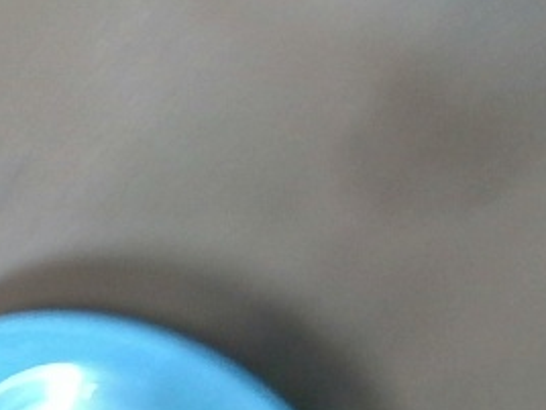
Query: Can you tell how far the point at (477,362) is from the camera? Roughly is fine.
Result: 25 cm
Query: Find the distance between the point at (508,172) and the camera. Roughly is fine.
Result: 23 cm
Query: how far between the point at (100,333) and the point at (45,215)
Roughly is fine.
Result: 4 cm
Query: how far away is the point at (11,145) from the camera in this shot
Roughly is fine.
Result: 25 cm
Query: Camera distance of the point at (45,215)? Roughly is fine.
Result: 26 cm
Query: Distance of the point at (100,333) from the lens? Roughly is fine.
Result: 25 cm
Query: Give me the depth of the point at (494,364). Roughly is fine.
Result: 25 cm
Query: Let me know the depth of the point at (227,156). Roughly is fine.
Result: 24 cm
